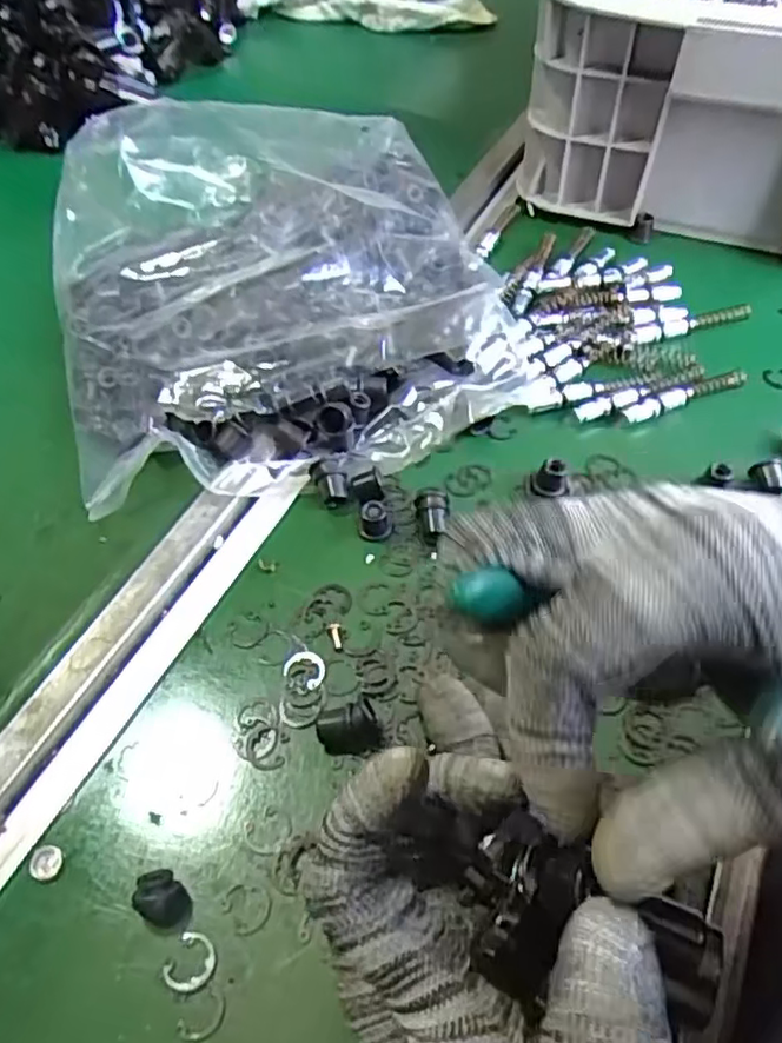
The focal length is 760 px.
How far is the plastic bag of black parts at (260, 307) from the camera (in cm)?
45.7
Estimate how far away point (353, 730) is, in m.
0.316
